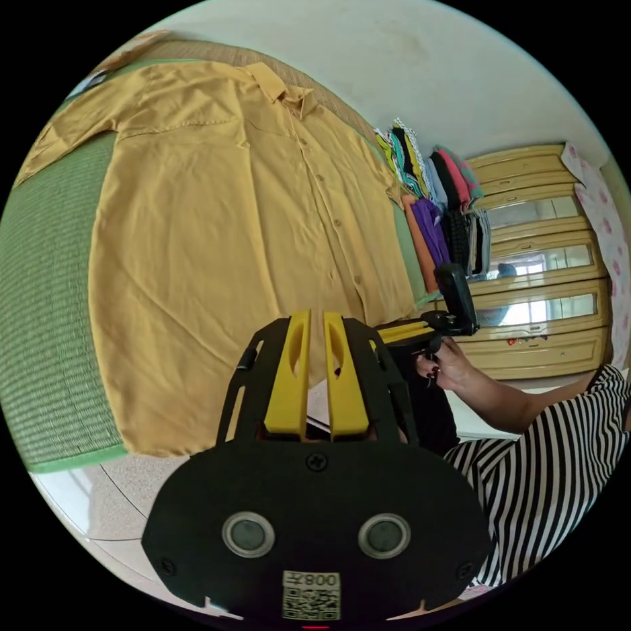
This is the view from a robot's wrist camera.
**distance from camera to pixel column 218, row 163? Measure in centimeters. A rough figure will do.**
17cm

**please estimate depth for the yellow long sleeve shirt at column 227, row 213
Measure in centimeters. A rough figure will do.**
18cm

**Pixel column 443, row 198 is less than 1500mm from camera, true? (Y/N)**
Y

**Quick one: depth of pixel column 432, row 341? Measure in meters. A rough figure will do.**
0.20m

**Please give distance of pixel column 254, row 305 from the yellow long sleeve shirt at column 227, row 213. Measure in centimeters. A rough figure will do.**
11cm

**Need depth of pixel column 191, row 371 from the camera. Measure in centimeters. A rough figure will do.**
15cm

